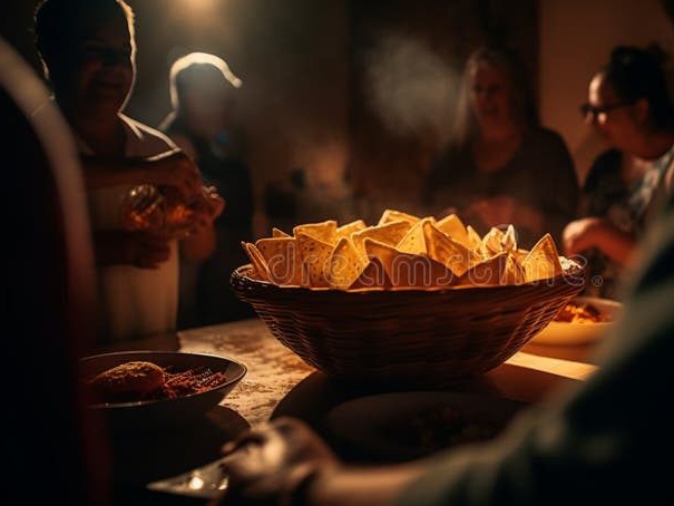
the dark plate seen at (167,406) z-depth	78.6 centimeters
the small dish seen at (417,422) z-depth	77.2 centimeters
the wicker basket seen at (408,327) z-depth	84.4 centimeters
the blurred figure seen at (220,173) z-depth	240.5 centimeters
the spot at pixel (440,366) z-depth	89.6 centimeters
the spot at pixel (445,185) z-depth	244.1 centimeters
